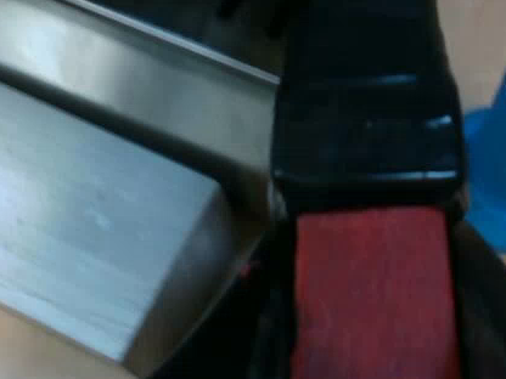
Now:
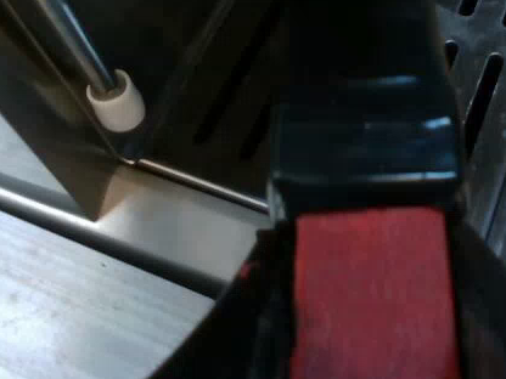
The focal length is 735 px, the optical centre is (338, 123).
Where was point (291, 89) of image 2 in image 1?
moved
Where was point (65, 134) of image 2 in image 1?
out of view
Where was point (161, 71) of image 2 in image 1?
out of view
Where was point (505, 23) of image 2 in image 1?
out of view
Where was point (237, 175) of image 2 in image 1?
out of view
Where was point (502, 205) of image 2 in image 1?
hidden
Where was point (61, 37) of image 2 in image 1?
out of view
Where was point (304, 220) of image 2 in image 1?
moved
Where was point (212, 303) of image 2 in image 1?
on the gripper
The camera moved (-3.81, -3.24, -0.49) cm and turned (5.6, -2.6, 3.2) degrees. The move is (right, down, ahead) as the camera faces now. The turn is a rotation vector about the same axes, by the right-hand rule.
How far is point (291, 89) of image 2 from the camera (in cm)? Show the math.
Same point in image 1: it moved, so can't triangulate
Depth by eye ≈ 9.8 cm
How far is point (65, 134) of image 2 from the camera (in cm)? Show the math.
Same point in image 1: out of view, so can't triangulate
Depth by eye ≈ 20.0 cm
